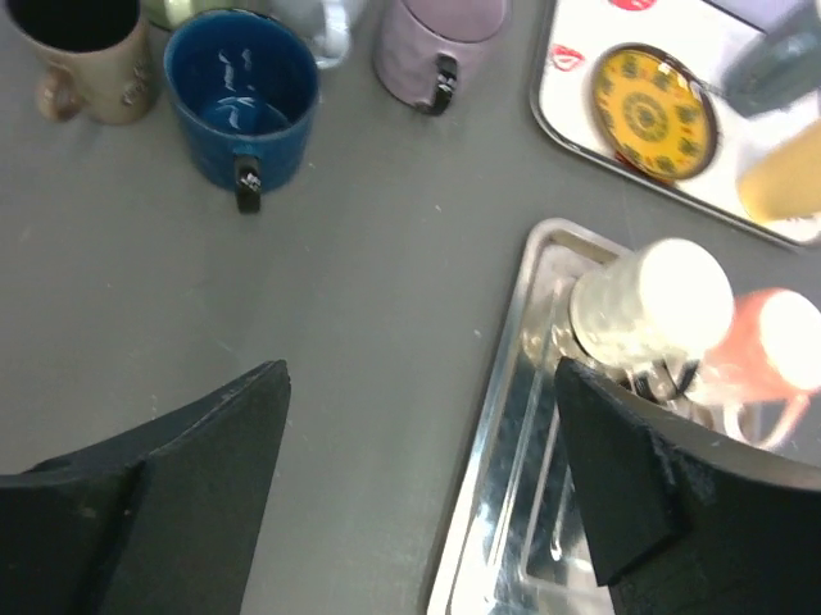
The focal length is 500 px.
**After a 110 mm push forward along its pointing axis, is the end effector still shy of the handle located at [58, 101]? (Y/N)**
Y

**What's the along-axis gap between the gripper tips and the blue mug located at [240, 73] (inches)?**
10.1

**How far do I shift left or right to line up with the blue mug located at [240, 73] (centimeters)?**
left: 12.4

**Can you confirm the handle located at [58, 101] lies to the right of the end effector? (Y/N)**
N

